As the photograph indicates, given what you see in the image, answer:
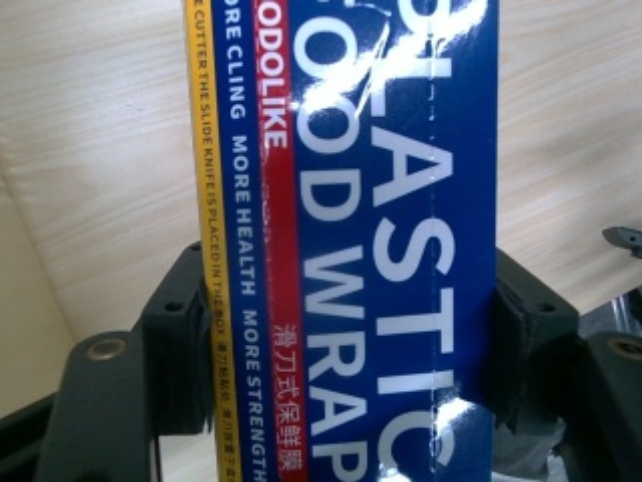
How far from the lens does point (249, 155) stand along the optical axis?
0.07 meters

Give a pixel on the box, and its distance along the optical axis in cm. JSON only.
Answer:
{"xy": [372, 229], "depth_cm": 7.5}

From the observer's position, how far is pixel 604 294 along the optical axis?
16.73 inches

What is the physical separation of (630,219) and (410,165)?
44.2 cm

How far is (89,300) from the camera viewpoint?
0.27 meters

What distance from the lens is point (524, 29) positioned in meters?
0.35

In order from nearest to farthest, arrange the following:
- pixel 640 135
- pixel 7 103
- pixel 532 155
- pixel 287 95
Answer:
pixel 287 95 → pixel 7 103 → pixel 532 155 → pixel 640 135

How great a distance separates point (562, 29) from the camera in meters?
0.36

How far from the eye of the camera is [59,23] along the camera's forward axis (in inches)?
9.59

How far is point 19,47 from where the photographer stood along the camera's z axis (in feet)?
0.78

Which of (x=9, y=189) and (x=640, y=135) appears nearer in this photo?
(x=9, y=189)

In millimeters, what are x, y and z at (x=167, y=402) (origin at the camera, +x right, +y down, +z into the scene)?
(-26, 27, 72)

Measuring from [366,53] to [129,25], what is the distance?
245mm

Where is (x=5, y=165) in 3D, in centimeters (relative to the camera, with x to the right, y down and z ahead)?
(-18.6, -4.4, 24.4)

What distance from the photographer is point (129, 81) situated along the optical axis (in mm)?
260

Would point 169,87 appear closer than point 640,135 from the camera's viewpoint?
Yes

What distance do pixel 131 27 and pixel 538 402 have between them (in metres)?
0.28

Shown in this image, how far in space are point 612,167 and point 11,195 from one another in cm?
47.4
